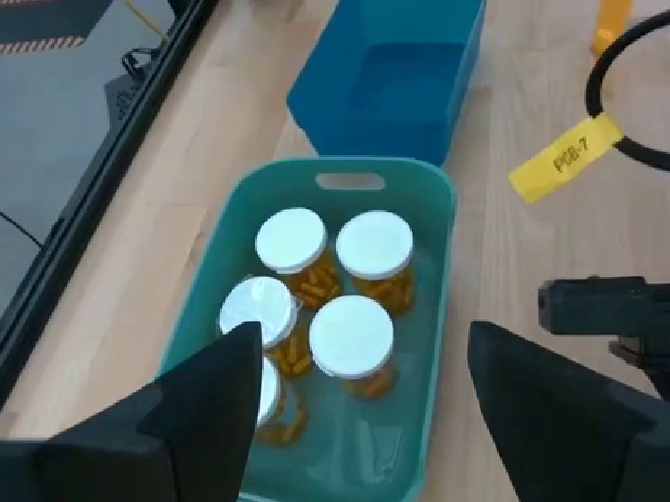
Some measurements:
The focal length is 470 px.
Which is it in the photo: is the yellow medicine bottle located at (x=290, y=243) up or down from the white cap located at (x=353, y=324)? up
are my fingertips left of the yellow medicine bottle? no
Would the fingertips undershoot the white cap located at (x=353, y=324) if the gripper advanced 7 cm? yes
